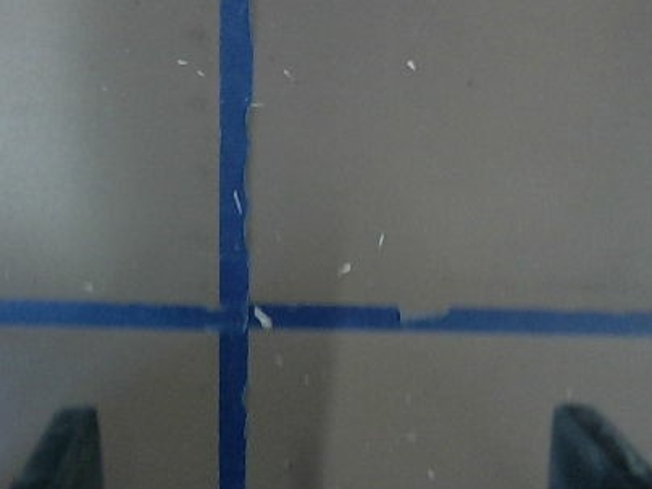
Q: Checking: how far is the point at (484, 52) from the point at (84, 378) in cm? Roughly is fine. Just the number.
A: 17
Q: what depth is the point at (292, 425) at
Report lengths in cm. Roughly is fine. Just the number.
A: 27
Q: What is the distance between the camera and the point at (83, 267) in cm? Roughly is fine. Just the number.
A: 24
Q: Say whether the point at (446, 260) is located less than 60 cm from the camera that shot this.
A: yes
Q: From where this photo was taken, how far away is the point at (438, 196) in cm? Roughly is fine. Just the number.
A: 24
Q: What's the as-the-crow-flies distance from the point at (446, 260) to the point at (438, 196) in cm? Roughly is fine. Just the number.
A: 2
